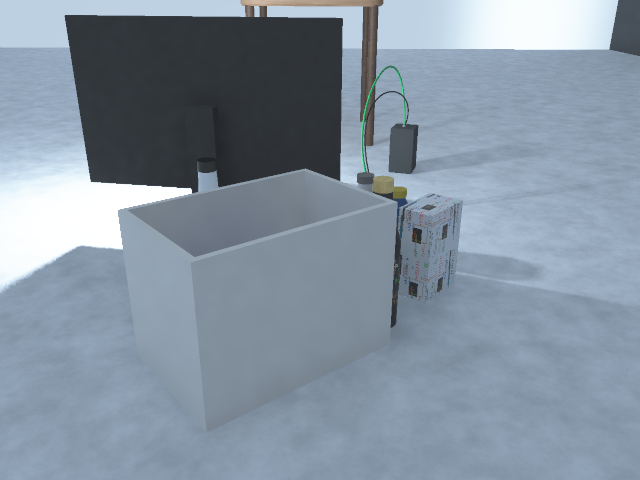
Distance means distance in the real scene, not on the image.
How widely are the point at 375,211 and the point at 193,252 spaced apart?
265mm

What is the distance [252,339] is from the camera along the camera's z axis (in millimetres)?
688

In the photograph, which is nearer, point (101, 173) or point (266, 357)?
point (266, 357)

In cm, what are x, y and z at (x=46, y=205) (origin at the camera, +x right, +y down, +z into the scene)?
(-65.5, -8.3, 140.9)

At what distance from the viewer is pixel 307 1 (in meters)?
1.773

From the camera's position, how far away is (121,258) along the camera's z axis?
113.3 cm

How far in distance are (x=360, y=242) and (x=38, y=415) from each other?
0.448m

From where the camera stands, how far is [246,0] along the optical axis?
1779mm

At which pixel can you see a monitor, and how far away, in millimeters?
(207, 96), 1082 millimeters

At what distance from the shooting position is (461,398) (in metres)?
0.747

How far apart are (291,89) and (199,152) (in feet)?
0.689

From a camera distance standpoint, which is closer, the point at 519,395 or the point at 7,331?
the point at 519,395

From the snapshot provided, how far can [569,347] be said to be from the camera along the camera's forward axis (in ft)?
2.801

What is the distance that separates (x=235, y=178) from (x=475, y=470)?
2.306 feet

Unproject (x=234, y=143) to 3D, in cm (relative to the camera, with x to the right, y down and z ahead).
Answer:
(-16.1, -18.2, 110.8)

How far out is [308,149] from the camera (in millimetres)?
1084

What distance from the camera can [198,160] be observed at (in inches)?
36.20

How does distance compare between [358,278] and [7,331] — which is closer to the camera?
[358,278]
